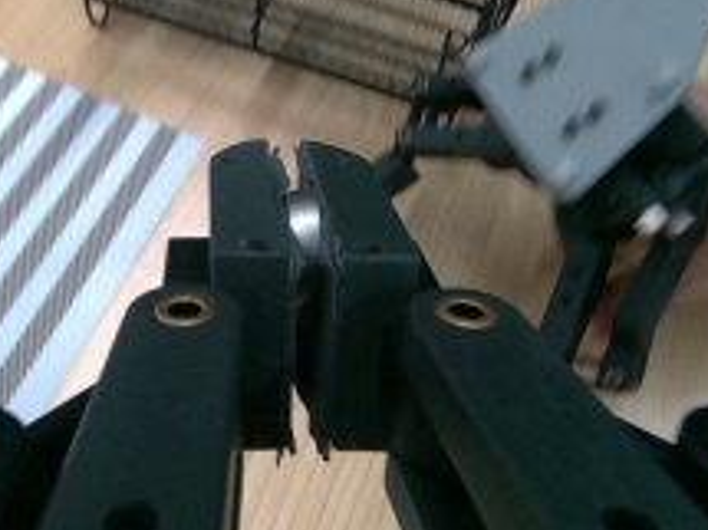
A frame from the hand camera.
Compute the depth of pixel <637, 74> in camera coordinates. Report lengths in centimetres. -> 21.2 cm
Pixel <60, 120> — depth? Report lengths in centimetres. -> 33.8 cm
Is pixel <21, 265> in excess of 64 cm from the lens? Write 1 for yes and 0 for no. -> 0
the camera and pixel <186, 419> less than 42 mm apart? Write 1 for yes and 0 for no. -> 0
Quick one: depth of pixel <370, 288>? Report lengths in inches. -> 3.4 in
